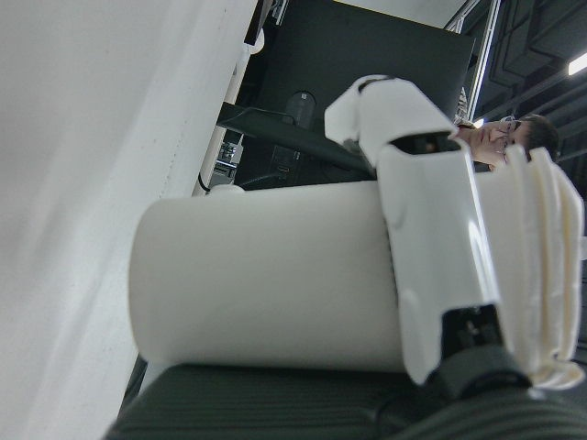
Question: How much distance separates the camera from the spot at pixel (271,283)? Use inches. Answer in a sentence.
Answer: The estimated depth of the spot at pixel (271,283) from the camera is 5.5 inches.

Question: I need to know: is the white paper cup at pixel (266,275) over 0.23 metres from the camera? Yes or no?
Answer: No.

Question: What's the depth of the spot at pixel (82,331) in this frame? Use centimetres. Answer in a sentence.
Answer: The spot at pixel (82,331) lies at roughly 23.5 centimetres from the camera.

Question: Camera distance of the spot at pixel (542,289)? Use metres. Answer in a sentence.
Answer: The depth of the spot at pixel (542,289) is 0.092 metres.

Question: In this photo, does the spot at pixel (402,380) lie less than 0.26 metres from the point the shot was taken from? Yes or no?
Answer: Yes.

